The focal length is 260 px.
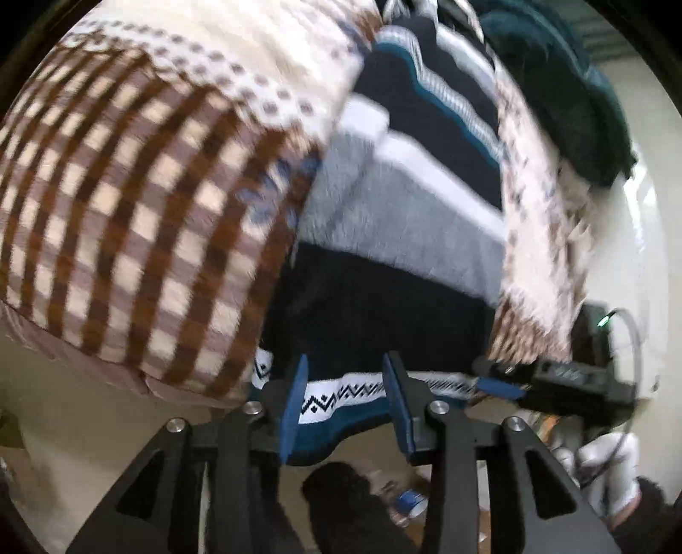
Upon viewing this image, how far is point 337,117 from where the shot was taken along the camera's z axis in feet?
0.535

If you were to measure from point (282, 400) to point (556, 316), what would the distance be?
66.8 cm

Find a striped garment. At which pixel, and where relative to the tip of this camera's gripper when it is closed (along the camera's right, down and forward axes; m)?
(396, 272), offset (0.038, -0.046, 0.048)

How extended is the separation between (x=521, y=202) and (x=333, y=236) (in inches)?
15.63

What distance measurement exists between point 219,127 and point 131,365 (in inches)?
6.05

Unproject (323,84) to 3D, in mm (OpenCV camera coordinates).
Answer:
(-15, -157, 156)

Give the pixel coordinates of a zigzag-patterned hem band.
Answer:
[345, 396]

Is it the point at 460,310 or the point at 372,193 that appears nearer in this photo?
the point at 372,193

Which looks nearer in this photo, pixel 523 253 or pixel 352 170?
pixel 352 170

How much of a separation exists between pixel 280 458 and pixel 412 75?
294mm

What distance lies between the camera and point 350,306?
0.161 m

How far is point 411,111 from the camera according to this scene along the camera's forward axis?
0.185 meters

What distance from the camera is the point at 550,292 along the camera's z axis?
443 mm

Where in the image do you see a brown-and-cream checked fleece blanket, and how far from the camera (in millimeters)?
(128,238), 101 millimeters

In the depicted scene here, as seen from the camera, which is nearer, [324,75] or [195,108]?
[195,108]

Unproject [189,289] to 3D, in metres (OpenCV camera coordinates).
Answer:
(-0.082, 0.001, 0.123)

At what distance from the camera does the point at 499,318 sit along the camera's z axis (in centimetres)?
29.1

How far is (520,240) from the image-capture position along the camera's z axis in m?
0.341

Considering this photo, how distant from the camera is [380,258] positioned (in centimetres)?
17.1

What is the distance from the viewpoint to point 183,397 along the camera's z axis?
0.532 ft
